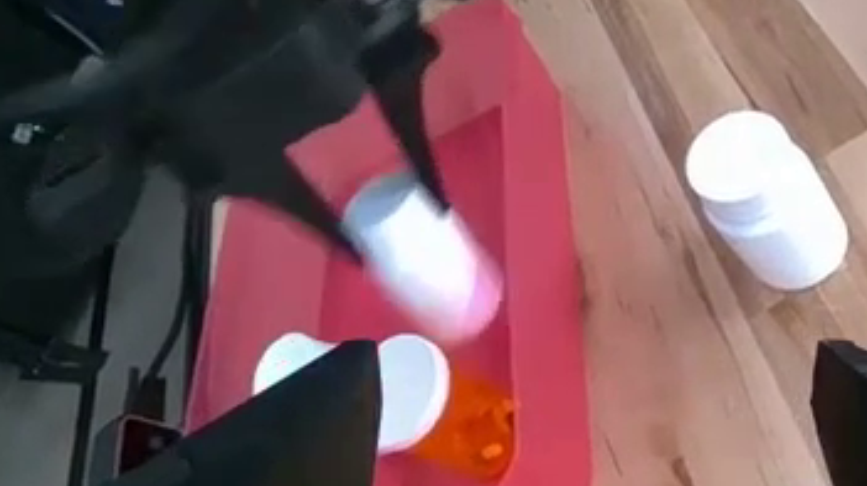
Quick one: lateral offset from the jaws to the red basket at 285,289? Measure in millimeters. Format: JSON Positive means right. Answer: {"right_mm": -149}
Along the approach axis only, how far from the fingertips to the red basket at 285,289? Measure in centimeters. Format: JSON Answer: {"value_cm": 31.1}
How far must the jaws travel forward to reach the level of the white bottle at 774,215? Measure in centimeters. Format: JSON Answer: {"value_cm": 15.9}
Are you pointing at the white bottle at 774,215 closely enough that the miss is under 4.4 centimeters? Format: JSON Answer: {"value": false}
